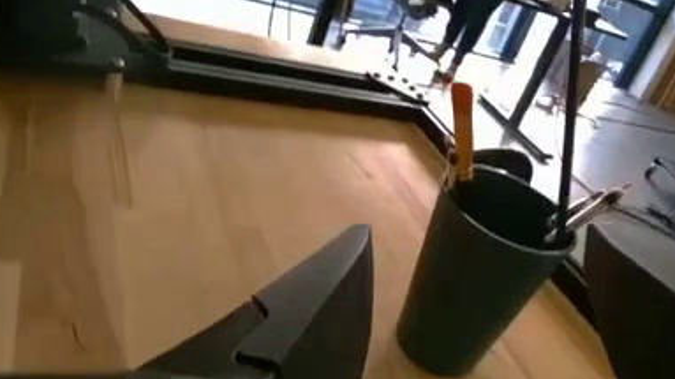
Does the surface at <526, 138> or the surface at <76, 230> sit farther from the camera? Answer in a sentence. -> Given the surface at <526, 138> and the surface at <76, 230>, the farther one from the lens is the surface at <526, 138>.
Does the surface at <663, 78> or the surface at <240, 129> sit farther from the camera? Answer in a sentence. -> Given the surface at <663, 78> and the surface at <240, 129>, the farther one from the lens is the surface at <663, 78>.
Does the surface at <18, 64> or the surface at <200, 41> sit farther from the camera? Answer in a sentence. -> Given the surface at <18, 64> and the surface at <200, 41>, the farther one from the lens is the surface at <200, 41>.
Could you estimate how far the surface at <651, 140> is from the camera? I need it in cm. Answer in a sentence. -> Looking through the camera, the surface at <651, 140> is about 408.8 centimetres away.
